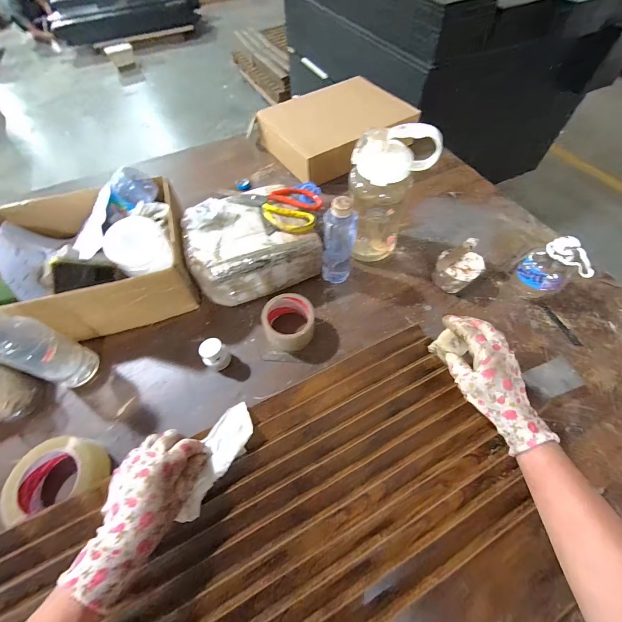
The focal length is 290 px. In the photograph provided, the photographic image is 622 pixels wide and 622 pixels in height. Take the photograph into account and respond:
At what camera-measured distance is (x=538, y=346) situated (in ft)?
1.670

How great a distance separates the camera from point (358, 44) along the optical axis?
1.246m

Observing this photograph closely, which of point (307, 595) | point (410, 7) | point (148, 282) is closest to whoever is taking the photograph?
point (307, 595)

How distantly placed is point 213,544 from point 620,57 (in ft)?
6.863

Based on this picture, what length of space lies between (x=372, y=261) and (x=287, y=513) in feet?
1.524

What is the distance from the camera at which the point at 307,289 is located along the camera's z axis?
570 mm

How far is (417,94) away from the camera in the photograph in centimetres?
109.7

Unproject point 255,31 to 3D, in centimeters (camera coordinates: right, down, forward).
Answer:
(-40.7, -207.1, 213.0)

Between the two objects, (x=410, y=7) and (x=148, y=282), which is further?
(x=410, y=7)

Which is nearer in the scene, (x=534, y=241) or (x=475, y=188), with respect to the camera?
(x=534, y=241)

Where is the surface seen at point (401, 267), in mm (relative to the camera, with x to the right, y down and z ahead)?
(190, -91, 604)

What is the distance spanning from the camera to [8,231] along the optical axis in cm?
53.9

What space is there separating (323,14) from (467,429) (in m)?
1.814

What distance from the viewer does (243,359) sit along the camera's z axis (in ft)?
1.656

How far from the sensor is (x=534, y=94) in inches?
51.67

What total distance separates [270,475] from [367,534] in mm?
130

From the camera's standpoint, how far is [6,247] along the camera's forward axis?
0.477 meters

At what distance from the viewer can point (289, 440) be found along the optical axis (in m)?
0.384

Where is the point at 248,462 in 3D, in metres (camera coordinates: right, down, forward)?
(-0.080, 0.193, 0.366)

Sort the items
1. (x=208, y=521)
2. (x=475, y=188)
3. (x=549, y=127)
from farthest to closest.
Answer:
(x=549, y=127), (x=475, y=188), (x=208, y=521)

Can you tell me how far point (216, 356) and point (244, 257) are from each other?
0.173 metres

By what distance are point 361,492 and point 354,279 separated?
37.2cm

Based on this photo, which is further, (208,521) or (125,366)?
(125,366)
